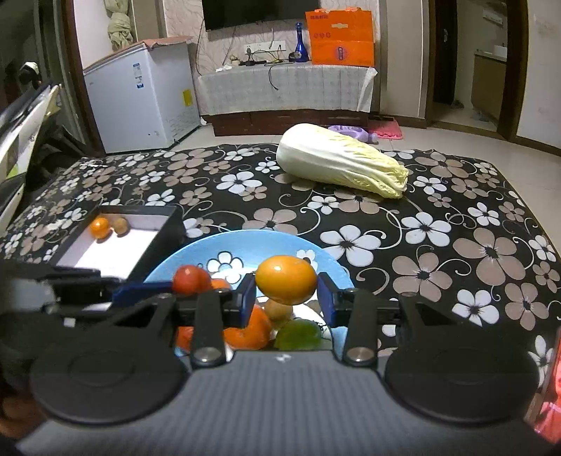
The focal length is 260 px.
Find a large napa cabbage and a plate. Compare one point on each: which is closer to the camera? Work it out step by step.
Large napa cabbage: pixel (340, 160), depth: about 35.4 cm
Plate: pixel (224, 251), depth: about 27.4 cm
Comparison: 27.4 < 35.4
Answer: plate
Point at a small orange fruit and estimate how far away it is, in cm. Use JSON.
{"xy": [100, 227], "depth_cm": 32.1}
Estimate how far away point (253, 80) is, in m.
1.58
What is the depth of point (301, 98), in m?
1.60
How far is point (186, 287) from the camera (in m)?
0.17
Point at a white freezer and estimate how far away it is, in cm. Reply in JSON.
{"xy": [140, 95], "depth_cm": 155.4}
